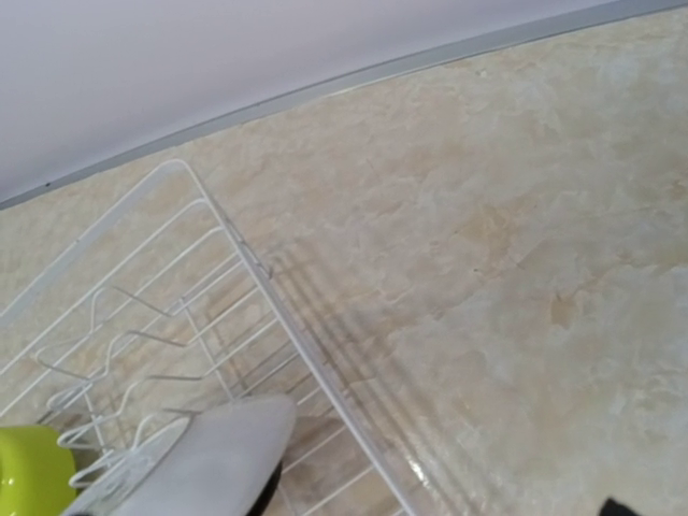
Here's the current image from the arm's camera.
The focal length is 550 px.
Depth to the spot at pixel (557, 469), please. Use centimetres. Round it. 28
camera to the spot at pixel (531, 498) longer than camera to the spot at pixel (457, 152)? True or false? False.
Could you estimate how far the spot at pixel (81, 72) is from the camera? Use centimetres. Round it. 50
Distance from the spot at pixel (564, 80) to the spot at pixel (472, 442)? Use centimetres. Round it. 28
